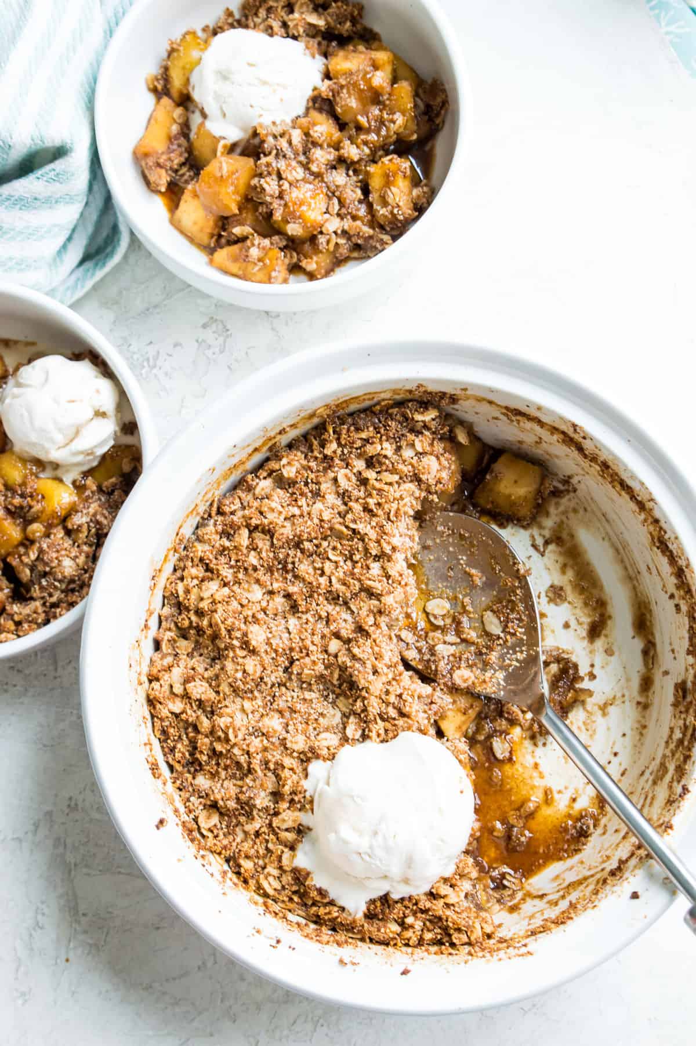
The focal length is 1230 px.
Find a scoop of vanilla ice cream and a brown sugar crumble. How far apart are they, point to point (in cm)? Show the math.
Scoop of vanilla ice cream: at (385, 820), depth: about 40.0 cm
Brown sugar crumble: at (333, 665), depth: about 41.6 cm
Difference across the image: about 5.1 cm
Depth difference = 41.6 - 40.0 = 1.6 cm
Distance = sqrt(difference across the image^2 + depth difference^2) = sqrt(5.1^2 + 1.6^2) = 5.3 cm
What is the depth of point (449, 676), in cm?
43.2
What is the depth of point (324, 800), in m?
0.40
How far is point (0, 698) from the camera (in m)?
0.47
